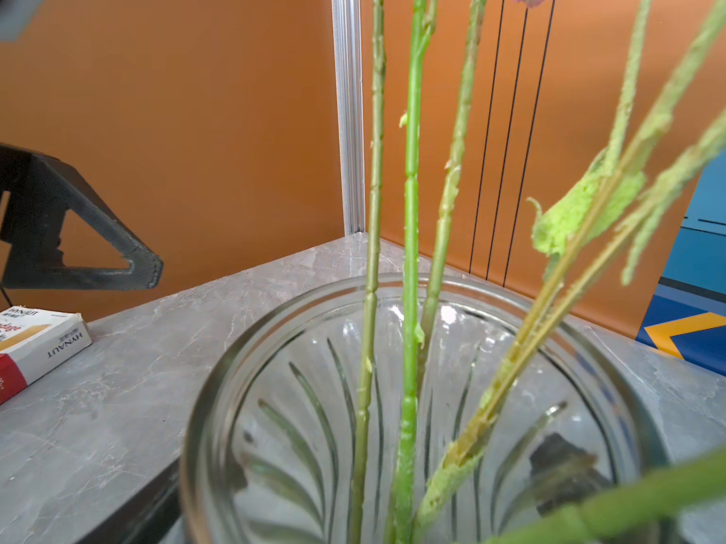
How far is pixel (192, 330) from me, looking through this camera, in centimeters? Estimated at 46.5 cm.
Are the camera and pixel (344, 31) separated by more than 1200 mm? nope
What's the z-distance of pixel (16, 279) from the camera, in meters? Looks like 0.174 m.
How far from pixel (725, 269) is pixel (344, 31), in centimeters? 73.2 cm
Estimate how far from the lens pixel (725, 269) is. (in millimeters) Somewhere near 348 mm.
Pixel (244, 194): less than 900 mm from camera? yep
